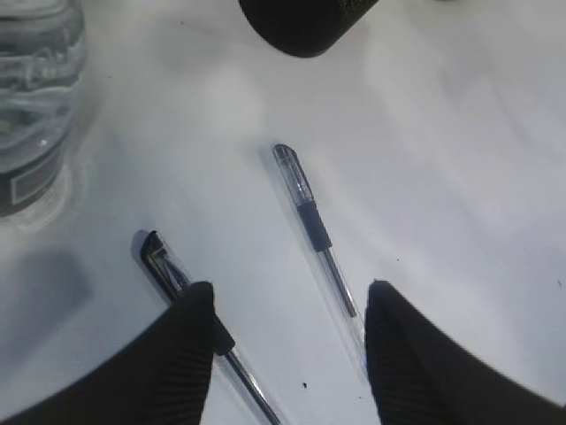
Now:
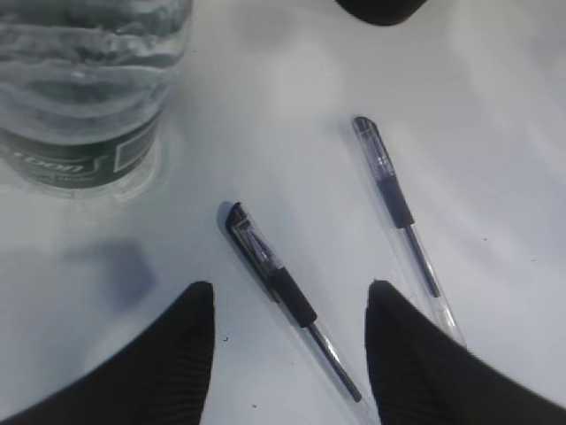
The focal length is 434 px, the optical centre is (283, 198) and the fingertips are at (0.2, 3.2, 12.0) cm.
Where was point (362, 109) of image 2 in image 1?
[281, 136]
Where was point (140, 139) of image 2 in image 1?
[38, 171]
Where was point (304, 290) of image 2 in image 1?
[221, 317]
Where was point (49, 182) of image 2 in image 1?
out of view
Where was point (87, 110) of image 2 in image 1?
out of view
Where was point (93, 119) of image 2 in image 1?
out of view
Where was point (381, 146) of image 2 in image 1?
[300, 173]
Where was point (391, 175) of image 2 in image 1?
[310, 201]
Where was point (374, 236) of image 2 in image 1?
[294, 260]
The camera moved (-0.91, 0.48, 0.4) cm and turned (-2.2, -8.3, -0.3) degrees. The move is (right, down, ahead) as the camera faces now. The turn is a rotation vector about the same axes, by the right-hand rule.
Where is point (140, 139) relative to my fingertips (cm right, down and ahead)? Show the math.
In image 1: (38, 171)
Lens distortion: small
Corrected for the turn = (38, 171) rotated by (2.2, 8.3, 0.3) degrees = (115, 156)
Shift in x = 115 - 140 = -25 px
Pixels from centre = 115 - 283 = -168 px
Depth = (focal length * move right - pixels from centre * move ahead) / shift = (434 * (-0.91) - (-168) * 0.4) / (-25) = (-394.94 - (-67.2)) / (-25) = -327.74 / (-25) = 13.1 cm
Right of the camera = (x - centre x) * depth / focal length = (140 - 283) * 13.1 / 434 = -4.3 cm
Down from the camera = (y - centre y) * depth / focal length = (139 - 198) * 13.1 / 434 = -1.8 cm
From the fingertips = (right, down, depth) - fingertips = (-4.3, -1.8, 13.1) - (0.2, 3.2, 12.0) = (-4.5, -5.0, 1.1) cm
Is that point where the fingertips would close? no
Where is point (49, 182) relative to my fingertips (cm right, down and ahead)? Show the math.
In image 1: out of view, so can't triangulate
Estimated depth ≈ 15.9 cm
Right of the camera = (x - centre x) * depth / focal length = (49 - 283) * 15.9 / 434 = -8.6 cm
Down from the camera = (y - centre y) * depth / focal length = (182 - 198) * 15.9 / 434 = -0.6 cm
From the fingertips = (right, down, depth) - fingertips = (-8.6, -0.6, 15.9) - (0.2, 3.2, 12.0) = (-8.8, -3.8, 3.9) cm
Is that point where the fingertips would close? no
